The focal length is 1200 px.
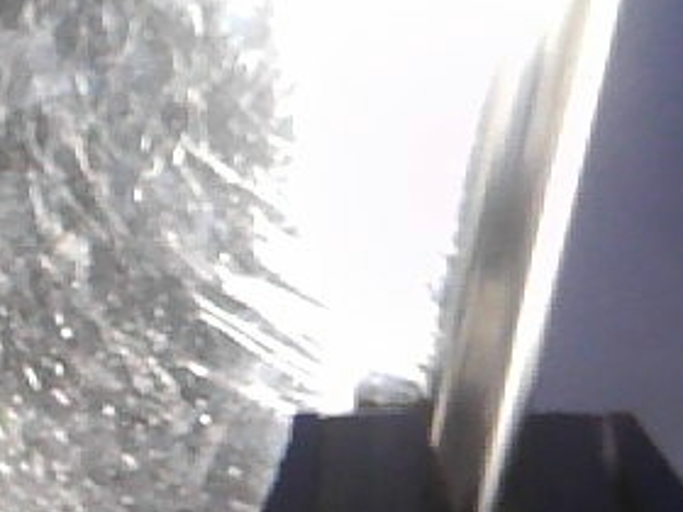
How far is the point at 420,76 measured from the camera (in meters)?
0.17

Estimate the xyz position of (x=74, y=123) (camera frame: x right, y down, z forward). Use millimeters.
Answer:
(-41, -21, 188)

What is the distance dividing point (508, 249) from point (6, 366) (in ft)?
0.29

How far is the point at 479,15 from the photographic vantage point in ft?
0.53

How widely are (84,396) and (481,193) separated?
2.77 inches

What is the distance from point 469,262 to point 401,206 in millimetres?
21

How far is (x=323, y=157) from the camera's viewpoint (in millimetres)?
177

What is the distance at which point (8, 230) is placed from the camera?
0.19 metres

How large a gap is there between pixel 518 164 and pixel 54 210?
78 mm

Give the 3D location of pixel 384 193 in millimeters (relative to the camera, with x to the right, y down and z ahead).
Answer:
(6, -9, 171)

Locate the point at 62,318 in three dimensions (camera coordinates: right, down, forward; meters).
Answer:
(-0.042, 0.009, 0.188)

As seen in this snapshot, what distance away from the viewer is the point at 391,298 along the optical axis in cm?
17.0

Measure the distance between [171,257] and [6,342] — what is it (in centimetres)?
2.9

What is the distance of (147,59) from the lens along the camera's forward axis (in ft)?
0.61

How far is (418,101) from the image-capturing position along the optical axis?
0.17m

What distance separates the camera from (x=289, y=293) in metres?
0.18

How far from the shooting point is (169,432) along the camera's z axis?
18.3 cm

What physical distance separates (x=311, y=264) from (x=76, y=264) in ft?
0.12
